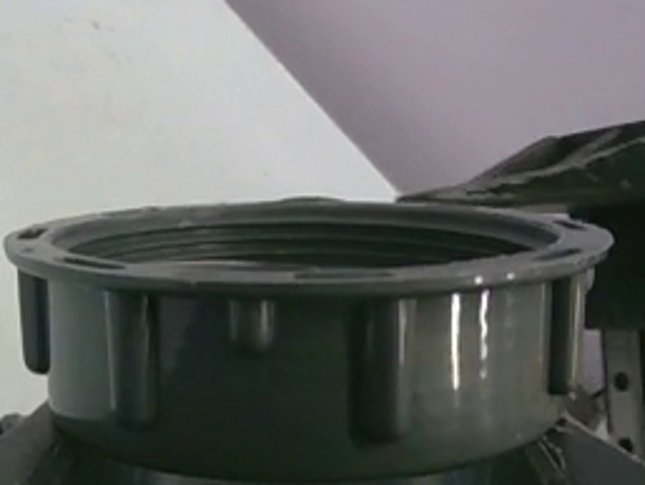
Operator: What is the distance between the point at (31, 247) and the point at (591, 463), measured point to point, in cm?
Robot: 6 centimeters
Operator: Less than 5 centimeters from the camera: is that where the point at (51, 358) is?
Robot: No
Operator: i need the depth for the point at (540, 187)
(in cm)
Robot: 25 centimeters
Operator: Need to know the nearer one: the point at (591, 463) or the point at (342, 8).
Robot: The point at (591, 463)
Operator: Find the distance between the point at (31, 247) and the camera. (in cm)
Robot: 11 centimeters
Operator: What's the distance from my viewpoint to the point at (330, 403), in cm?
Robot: 9 centimeters
